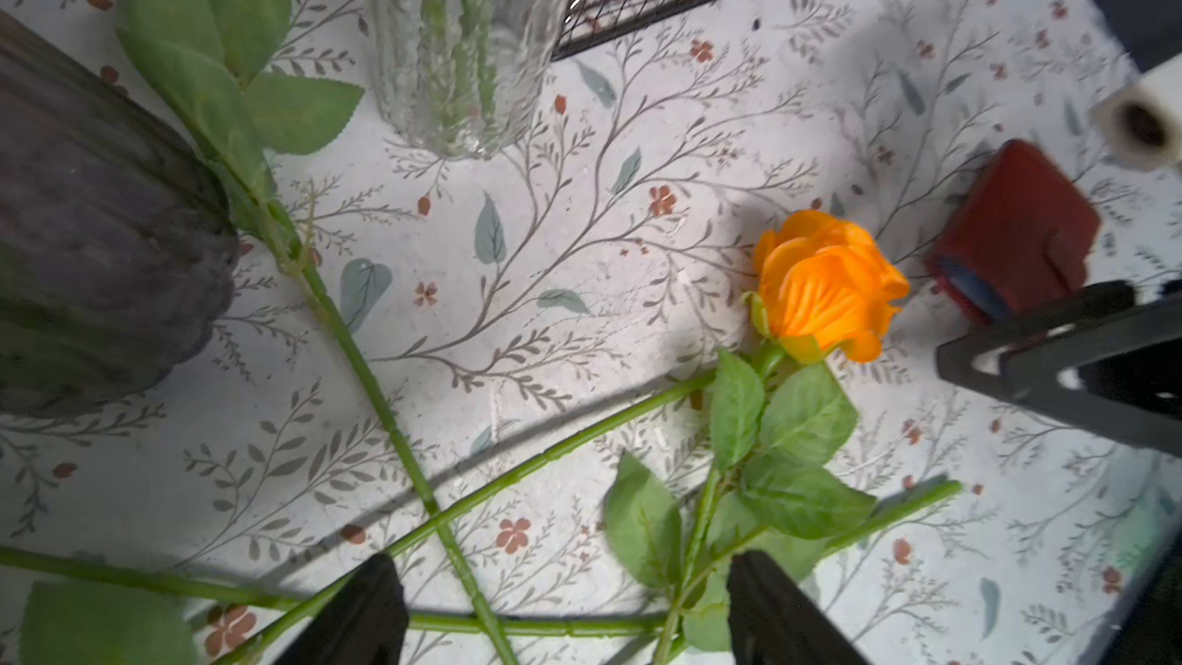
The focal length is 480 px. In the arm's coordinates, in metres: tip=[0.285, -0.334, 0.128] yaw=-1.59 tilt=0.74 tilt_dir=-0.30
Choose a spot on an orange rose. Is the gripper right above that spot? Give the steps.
Orange rose: pixel (830, 284)
Spot straight below the gripper: (496, 500)
Error right in the picture ≈ 0.128 m
Error up in the picture ≈ 0.079 m
Picture right, in the arm's axes = (cos(yaw), sin(yaw)) = (cos(-1.59), sin(-1.59)) = (-0.019, -1.000)
Picture up, in the arm's axes = (-sin(yaw), cos(yaw)) = (1.000, -0.019)
Move = error right · picture right + error up · picture up = 0.128 · (-0.019, -1.000) + 0.079 · (1.000, -0.019) = (0.077, -0.130) m
Goal = tip + move = (0.285, -0.334) + (0.077, -0.130) = (0.362, -0.464) m
Length of the move = √(0.077² + (-0.130)²) = 0.151 m
Lined up (within 0.02 m)? 0.151 ≥ 0.02, so no
